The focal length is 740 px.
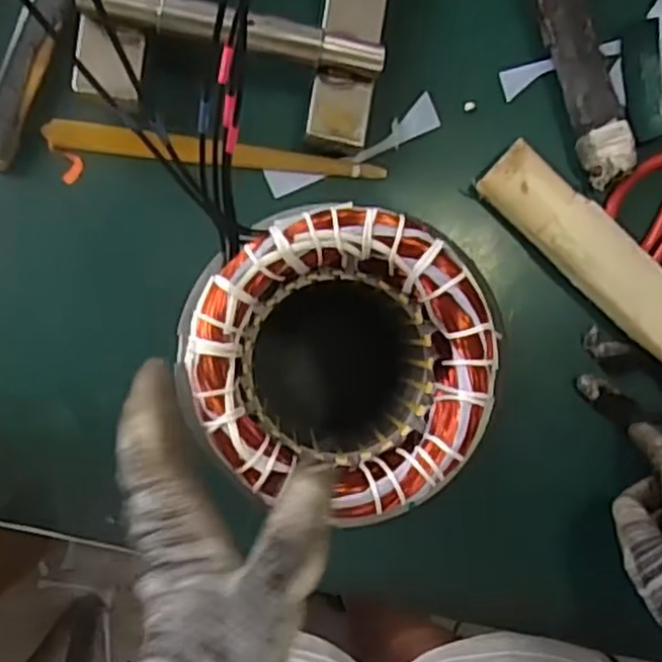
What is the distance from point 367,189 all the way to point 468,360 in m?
0.205

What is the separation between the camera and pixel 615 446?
495mm

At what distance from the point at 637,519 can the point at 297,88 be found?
34.4 cm

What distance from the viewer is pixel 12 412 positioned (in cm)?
48.6

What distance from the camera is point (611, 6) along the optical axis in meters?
0.508

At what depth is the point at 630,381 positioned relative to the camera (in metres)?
0.508

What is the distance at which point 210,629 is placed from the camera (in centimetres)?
26.2

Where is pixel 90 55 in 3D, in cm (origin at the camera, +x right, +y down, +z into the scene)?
(-14.2, -16.3, 45.3)

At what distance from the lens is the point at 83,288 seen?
495mm

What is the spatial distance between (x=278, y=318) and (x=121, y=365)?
0.118 metres

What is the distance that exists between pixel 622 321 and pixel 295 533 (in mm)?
302

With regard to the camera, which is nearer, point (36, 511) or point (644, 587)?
point (644, 587)

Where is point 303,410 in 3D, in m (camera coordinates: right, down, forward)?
(-0.017, 0.050, 0.466)

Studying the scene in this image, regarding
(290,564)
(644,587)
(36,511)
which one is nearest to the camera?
(290,564)

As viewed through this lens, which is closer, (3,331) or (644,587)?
(644,587)

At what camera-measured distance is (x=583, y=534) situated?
0.501 meters

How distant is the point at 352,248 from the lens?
0.321 m

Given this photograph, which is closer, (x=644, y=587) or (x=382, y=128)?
(x=644, y=587)

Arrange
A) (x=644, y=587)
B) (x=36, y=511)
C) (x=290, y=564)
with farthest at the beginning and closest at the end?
(x=36, y=511), (x=644, y=587), (x=290, y=564)

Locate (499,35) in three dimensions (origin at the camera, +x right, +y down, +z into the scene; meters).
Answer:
(0.111, -0.194, 0.499)

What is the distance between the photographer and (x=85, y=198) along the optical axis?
1.595ft

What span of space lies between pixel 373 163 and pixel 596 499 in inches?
10.67

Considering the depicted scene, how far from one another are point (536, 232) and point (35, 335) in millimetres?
333
